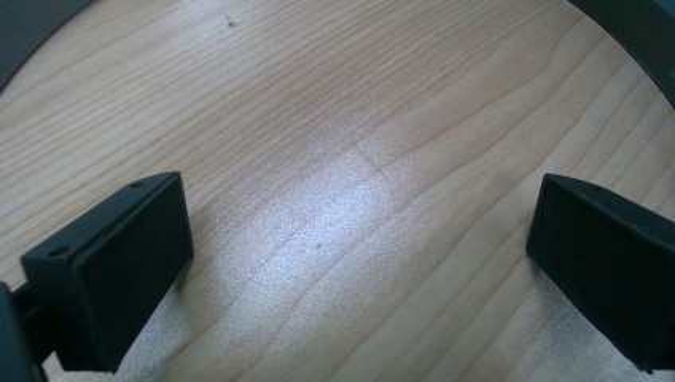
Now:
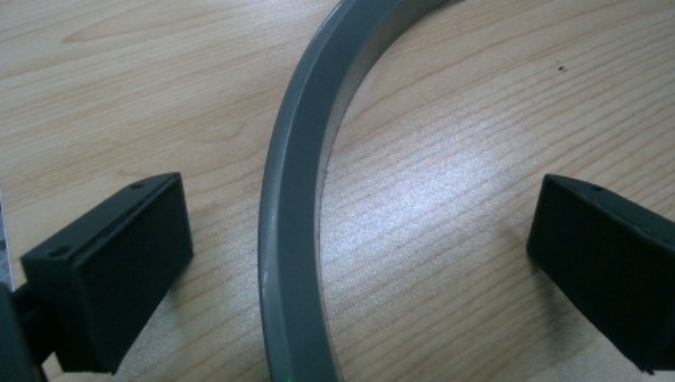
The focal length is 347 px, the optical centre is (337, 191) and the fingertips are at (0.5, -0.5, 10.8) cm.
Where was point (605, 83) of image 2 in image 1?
[270, 31]
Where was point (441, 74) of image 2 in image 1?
[109, 48]
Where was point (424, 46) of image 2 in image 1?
[97, 24]
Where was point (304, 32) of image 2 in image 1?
out of view
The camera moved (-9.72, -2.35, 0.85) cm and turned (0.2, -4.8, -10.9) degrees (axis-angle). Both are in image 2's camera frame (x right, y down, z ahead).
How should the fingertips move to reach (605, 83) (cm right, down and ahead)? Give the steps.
Match in image 1: (270, 31)
Lens distortion: small
Without the rotation = (270, 31) rotated by (-0.2, 4.8, 10.9) degrees = (331, 27)
Shift in x = 331 - 605 = -274 px
Pixels from centre = 331 - 337 = -6 px
Depth = (focal length · move right - pixels from centre · move ahead) / shift = (347 · (-9.72) - (-6) · 0.85) / (-274) = (-3372.84 - (-5.1)) / (-274) = -3367.74 / (-274) = 12.3 cm
Right of the camera = (x - centre x) · depth / focal length = (605 - 337) · 12.3 / 347 = 9.5 cm
Down from the camera = (y - centre y) · depth / focal length = (83 - 191) · 12.3 / 347 = -3.8 cm
From the fingertips = (right, down, depth) - fingertips = (9.5, -3.8, 12.3) - (0.5, -0.5, 10.8) = (9.0, -3.3, 1.5) cm
Would closing now pinch that exact spot? no
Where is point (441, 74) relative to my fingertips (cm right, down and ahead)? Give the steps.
Match in image 1: (109, 48)
Lens distortion: small
Without the rotation = (109, 48) rotated by (-0.2, 4.8, 10.9) degrees = (178, 20)
Shift in x = 178 - 441 = -263 px
Pixels from centre = 178 - 337 = -159 px
Depth = (focal length · move right - pixels from centre · move ahead) / shift = (347 · (-9.72) - (-159) · 0.85) / (-263) = (-3372.84 - (-135.15)) / (-263) = -3237.69 / (-263) = 12.3 cm
Right of the camera = (x - centre x) · depth / focal length = (441 - 337) · 12.3 / 347 = 3.7 cm
Down from the camera = (y - centre y) · depth / focal length = (74 - 191) · 12.3 / 347 = -4.1 cm
From the fingertips = (right, down, depth) - fingertips = (3.7, -4.1, 12.3) - (0.5, -0.5, 10.8) = (3.2, -3.6, 1.5) cm
Would closing now pinch that exact spot? no
